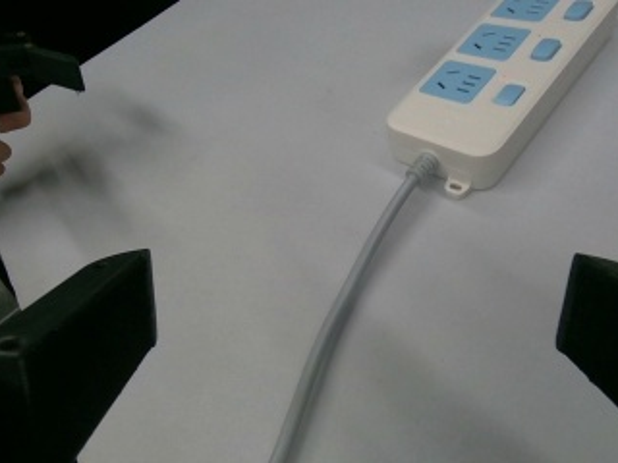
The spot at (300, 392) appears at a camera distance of 19.6 cm.
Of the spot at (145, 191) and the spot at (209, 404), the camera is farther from the spot at (145, 191).
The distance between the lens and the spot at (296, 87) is 34.9 cm.
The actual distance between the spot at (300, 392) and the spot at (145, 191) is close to 21.1 cm.
